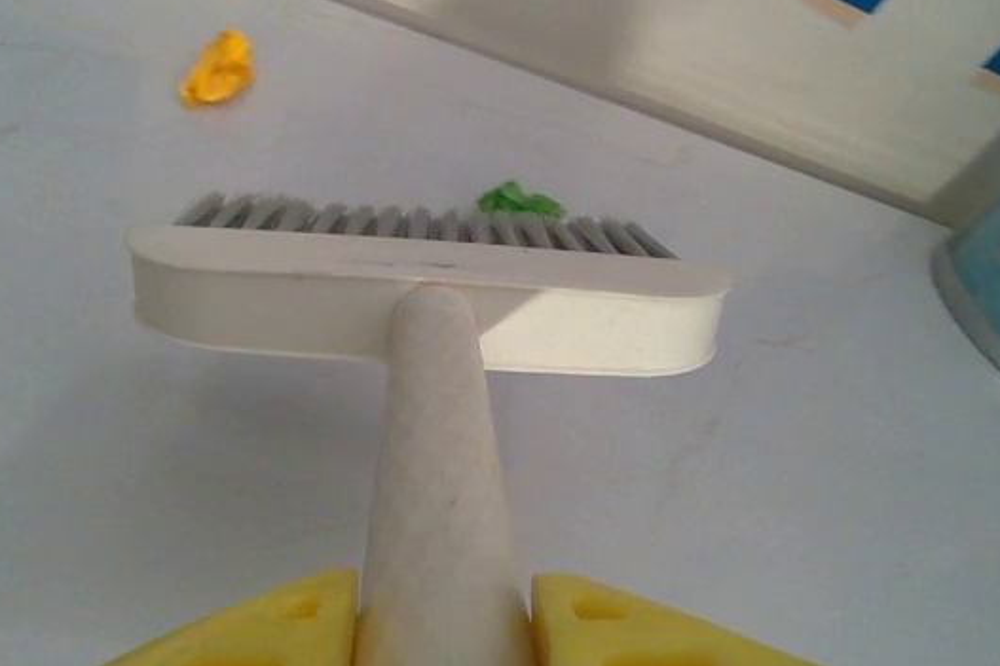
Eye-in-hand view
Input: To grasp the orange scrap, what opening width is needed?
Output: approx. 0.029 metres
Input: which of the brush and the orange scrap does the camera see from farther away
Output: the orange scrap
